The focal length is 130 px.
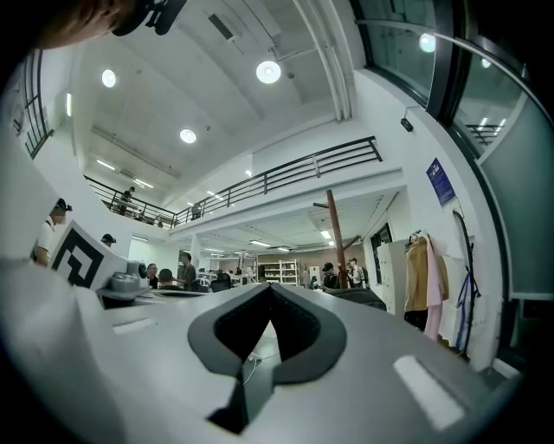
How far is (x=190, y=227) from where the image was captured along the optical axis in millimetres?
3956

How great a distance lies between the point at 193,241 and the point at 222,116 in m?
4.039

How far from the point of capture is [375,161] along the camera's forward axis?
2.047 metres

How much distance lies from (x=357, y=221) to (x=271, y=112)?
4423mm

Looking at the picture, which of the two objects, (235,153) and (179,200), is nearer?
(235,153)

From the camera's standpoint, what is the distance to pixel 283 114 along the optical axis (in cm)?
349.9

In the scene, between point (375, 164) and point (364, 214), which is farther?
point (364, 214)

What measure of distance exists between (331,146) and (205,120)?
390.5cm

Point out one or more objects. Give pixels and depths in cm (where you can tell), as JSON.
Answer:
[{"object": "bag", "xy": [357, 297]}, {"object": "pole", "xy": [338, 243], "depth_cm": 55.1}]

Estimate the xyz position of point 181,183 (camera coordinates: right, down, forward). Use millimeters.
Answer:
(-4881, -1878, 5633)

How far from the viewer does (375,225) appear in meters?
3.613

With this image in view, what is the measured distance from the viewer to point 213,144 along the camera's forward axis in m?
4.157

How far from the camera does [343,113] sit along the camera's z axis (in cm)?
252.2

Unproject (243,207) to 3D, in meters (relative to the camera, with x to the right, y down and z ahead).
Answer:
(-0.764, -0.287, 2.878)

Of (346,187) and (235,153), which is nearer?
(346,187)

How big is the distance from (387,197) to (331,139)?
5.942ft

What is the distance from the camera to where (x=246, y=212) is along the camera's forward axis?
2.907 m

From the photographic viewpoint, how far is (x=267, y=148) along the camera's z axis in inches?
144.06
